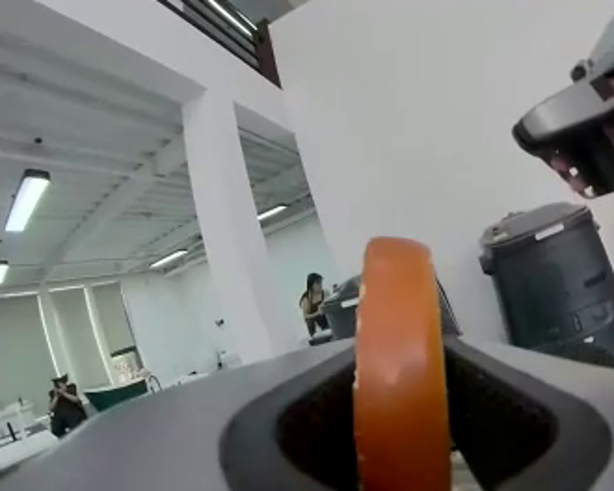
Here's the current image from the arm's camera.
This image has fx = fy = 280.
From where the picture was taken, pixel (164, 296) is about six hundred eighty-four centimetres away.
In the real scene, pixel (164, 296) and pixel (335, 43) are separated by six hundred sixty-five centimetres, point to point.
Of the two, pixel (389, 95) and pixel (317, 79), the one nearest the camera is pixel (389, 95).
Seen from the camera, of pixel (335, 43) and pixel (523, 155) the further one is pixel (335, 43).
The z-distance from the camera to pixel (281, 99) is two hundred thirty-one centimetres.
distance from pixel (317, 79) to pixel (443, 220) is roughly one hundred sixty centimetres
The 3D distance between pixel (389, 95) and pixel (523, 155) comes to one hundred eleven centimetres.
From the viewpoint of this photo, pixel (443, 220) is one hundred seventy-eight centimetres away.
